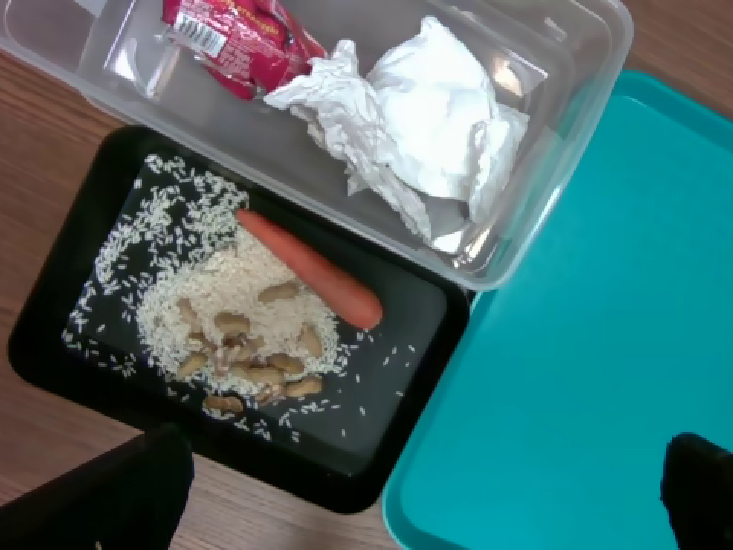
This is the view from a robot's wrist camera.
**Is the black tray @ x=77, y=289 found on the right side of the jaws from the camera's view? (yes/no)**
no

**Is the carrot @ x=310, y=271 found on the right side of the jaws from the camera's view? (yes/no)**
no

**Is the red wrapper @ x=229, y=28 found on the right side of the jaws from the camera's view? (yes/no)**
no

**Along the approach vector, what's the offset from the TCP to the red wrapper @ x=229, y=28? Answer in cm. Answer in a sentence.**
For the fingertips to be even with the red wrapper @ x=229, y=28, the arm must advance 30.1 cm.

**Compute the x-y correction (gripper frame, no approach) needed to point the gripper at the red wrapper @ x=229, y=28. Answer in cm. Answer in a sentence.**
In gripper coordinates, pointing the fingers straight at the red wrapper @ x=229, y=28 calls for a shift of 13.4 cm to the left and 7.6 cm up.

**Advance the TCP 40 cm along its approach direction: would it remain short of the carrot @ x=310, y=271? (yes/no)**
no

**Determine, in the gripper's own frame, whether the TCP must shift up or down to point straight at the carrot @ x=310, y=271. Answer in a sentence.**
In the end effector's frame, pointing straight at the carrot @ x=310, y=271 requires the gripper to move down.

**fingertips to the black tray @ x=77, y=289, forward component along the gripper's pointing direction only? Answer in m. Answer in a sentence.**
The forward offset of the black tray @ x=77, y=289 from the gripper's fingertips along the gripper's axis is 0.243 m.

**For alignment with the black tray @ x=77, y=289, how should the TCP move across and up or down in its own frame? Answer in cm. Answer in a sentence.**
The sideways and vertical offset from the gripper's axis to the black tray @ x=77, y=289 is 25.3 cm to the left and 9.2 cm down.

